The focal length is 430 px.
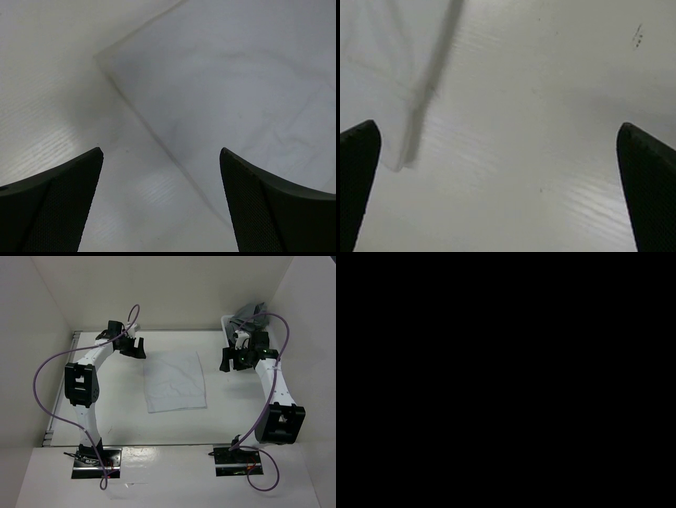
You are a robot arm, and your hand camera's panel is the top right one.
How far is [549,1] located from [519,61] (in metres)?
0.05

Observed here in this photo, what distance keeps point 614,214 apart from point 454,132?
13.9 cm

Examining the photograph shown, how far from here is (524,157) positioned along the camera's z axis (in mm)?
337

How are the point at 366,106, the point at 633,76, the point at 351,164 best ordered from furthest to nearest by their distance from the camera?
1. the point at 366,106
2. the point at 633,76
3. the point at 351,164

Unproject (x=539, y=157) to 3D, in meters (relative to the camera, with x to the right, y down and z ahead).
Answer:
(0.024, 0.023, 0.335)

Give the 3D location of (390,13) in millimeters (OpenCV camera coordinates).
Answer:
(-92, -88, 326)

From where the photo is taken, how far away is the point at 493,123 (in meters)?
0.34

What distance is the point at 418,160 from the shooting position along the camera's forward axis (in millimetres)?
358

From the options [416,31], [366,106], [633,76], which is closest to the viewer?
[633,76]

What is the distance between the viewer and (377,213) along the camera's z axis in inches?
14.98

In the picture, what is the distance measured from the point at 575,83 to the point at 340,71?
191 mm

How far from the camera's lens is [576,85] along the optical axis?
0.31 metres

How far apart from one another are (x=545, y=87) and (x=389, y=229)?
0.19m

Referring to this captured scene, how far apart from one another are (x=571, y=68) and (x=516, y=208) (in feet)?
0.40

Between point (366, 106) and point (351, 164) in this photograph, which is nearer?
point (351, 164)

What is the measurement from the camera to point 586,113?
31.8 centimetres

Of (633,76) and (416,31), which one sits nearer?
(633,76)

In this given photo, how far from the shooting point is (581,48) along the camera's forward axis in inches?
12.01

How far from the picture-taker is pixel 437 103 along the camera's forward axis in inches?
13.40

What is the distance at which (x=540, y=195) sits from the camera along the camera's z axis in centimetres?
34.4

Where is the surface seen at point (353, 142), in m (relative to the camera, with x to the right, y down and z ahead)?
(-0.045, 0.004, 0.127)

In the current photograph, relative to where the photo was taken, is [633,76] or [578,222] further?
[578,222]

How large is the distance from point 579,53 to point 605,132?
62 mm
